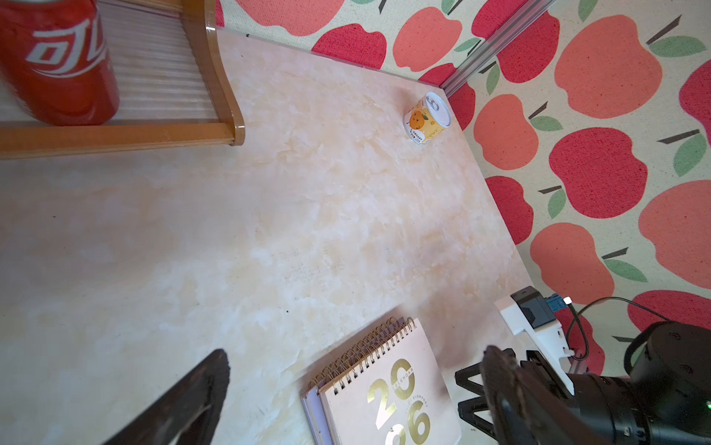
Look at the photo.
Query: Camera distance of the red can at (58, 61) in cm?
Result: 15 cm
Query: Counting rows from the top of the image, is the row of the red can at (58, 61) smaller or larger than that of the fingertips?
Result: Smaller
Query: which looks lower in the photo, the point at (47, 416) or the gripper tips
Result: The point at (47, 416)
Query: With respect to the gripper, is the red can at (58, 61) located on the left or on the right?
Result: Left
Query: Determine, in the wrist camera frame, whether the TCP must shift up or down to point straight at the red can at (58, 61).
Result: Up
